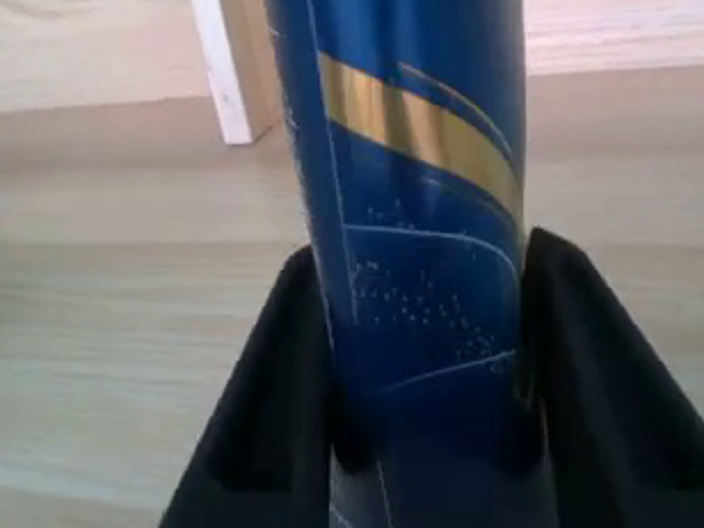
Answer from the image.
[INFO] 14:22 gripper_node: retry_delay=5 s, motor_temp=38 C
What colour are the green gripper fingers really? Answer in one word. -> Black
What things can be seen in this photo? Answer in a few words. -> Blue cylinder, black gripper fingers, wooden surface
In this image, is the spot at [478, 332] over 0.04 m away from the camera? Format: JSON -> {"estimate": true}
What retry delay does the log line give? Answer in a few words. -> 5 s
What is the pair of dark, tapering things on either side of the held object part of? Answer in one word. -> Gripper
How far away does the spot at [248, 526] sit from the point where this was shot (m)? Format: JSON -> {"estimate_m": 0.074}
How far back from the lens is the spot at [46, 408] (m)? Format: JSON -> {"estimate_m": 0.242}
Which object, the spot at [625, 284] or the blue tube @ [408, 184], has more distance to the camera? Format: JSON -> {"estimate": "spot at [625, 284]"}
